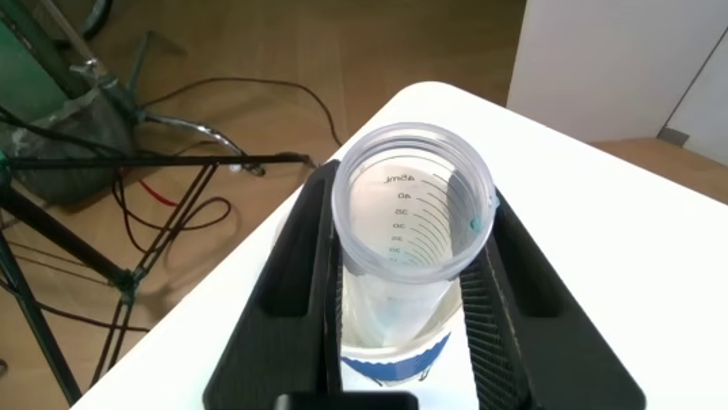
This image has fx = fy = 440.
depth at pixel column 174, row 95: 155 centimeters
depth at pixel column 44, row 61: 114 centimeters
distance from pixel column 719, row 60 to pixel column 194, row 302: 112 centimeters
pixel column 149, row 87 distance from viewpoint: 159 centimeters
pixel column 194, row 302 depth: 25 centimeters
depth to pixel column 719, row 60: 91 centimeters
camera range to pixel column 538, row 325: 8 centimeters
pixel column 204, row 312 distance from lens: 25 centimeters
